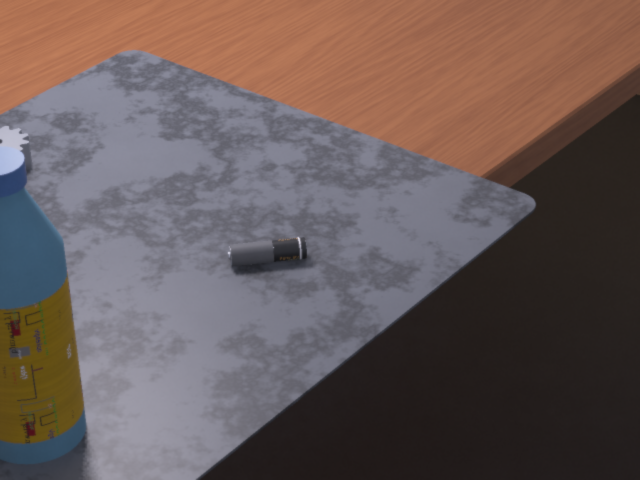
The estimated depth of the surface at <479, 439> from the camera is 182.9 centimetres.
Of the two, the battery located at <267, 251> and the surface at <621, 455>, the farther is the surface at <621, 455>.
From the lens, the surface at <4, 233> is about 81.7 centimetres away.
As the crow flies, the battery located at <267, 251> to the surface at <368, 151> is 16.2 centimetres.
